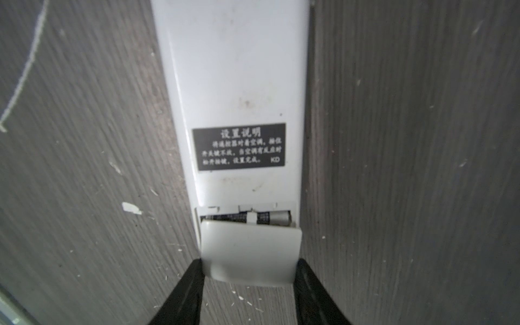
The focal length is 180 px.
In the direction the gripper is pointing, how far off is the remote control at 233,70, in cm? 1.0 centimetres
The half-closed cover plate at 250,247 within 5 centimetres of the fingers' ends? Yes
